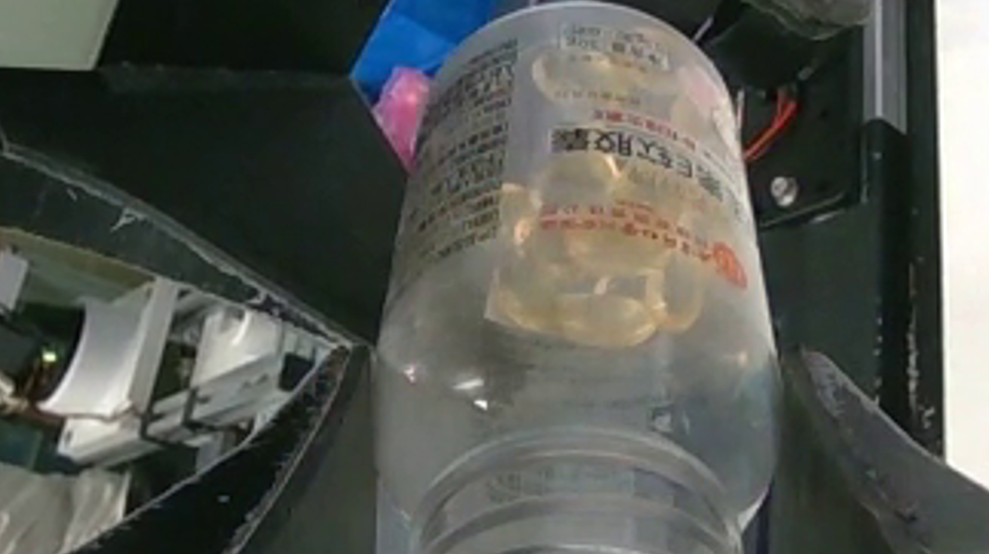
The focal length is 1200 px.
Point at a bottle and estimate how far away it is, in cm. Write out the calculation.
Pixel: (577, 365)
Edge pixels: (378, 365), (776, 365)
Span in the image = 776 - 378 = 398 px
Actual span ~ 4.4 cm
Distance = focal length * actual span / span in the image = 1200 * 4.4 / 398 = 13.3 cm
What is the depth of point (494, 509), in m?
0.117
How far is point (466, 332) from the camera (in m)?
0.129
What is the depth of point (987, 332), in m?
0.476
